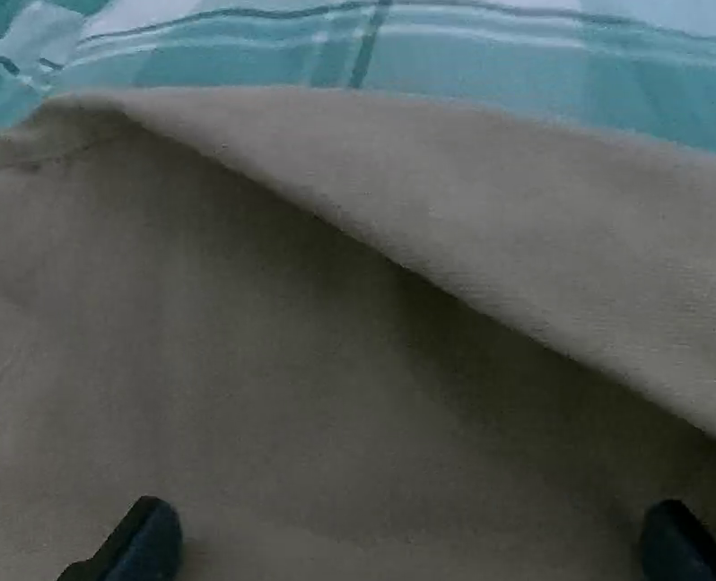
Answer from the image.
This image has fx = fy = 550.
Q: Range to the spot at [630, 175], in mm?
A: 102 mm
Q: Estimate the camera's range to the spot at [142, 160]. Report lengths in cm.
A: 15.1 cm
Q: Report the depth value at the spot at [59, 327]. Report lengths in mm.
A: 123 mm
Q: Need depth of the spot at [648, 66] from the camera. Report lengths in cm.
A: 16.9 cm
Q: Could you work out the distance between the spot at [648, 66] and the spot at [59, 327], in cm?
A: 20.4 cm
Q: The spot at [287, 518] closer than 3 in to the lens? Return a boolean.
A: false
